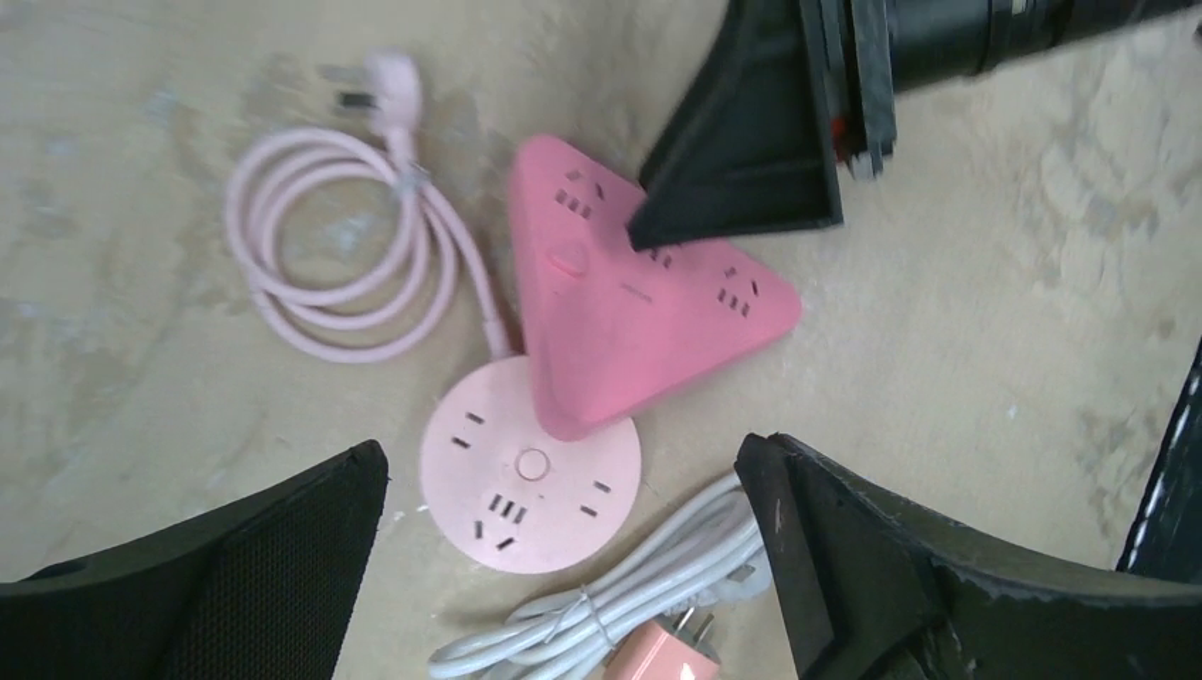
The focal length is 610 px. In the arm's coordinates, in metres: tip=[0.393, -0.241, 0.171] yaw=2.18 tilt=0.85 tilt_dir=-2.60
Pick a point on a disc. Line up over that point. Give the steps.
Disc: at (528, 492)
Going straight down, the gripper lands at: (570, 407)
Error right in the picture ≈ -0.018 m
Error up in the picture ≈ -0.046 m
Picture right, in the arm's axes = (cos(yaw), sin(yaw)) = (cos(2.18), sin(2.18)) = (-0.572, 0.820)
Picture up, in the arm's axes = (-sin(yaw), cos(yaw)) = (-0.820, -0.572)
Move = error right × picture right + error up × picture up = -0.018 × (-0.572, 0.820) + (-0.046) × (-0.820, -0.572) = (0.048, 0.012) m
Goal = tip + move = (0.393, -0.241) + (0.048, 0.012) = (0.441, -0.229) m
Length of the move = √(0.048² + 0.012²) = 0.049 m
Already lined up (within 0.02 m)? 0.049 ≥ 0.02, so no
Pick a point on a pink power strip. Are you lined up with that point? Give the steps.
Pink power strip: at (639, 319)
Going straight down, the gripper lands at: (570, 407)
Error right in the picture ≈ 0.029 m
Error up in the picture ≈ 0.037 m
Picture right, in the arm's axes = (cos(yaw), sin(yaw)) = (cos(2.18), sin(2.18)) = (-0.572, 0.820)
Picture up, in the arm's axes = (-sin(yaw), cos(yaw)) = (-0.820, -0.572)
Move = error right × picture right + error up × picture up = 0.029 × (-0.572, 0.820) + 0.037 × (-0.820, -0.572) = (-0.047, 0.003) m
Goal = tip + move = (0.393, -0.241) + (-0.047, 0.003) = (0.346, -0.238) m
Length of the move = √((-0.047)² + 0.003²) = 0.047 m
Lined up (within 0.02 m)? 0.047 ≥ 0.02, so no
